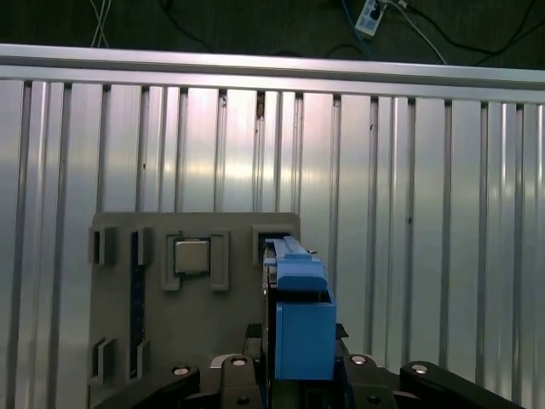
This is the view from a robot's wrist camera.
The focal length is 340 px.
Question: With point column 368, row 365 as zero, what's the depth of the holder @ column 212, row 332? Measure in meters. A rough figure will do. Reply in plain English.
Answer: The range offset of the holder @ column 212, row 332 beyond point column 368, row 365 is 0.22 meters.

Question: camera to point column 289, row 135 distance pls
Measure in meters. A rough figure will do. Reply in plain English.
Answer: The camera sees point column 289, row 135 at a depth of 0.35 meters.

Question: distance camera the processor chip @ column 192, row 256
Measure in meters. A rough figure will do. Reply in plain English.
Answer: The scene depth at the processor chip @ column 192, row 256 is 0.33 meters.

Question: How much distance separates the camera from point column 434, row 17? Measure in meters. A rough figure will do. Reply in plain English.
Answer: The camera is separated from point column 434, row 17 by 1.22 meters.

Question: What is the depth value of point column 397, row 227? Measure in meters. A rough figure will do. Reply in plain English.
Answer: From the lens, point column 397, row 227 is about 0.35 meters away.

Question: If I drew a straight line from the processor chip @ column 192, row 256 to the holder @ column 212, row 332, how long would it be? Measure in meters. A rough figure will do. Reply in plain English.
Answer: Between the processor chip @ column 192, row 256 and the holder @ column 212, row 332, the distance is 0.08 meters.

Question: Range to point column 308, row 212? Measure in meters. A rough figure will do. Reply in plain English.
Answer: From the viewpoint of this photo, point column 308, row 212 is 0.35 meters away.

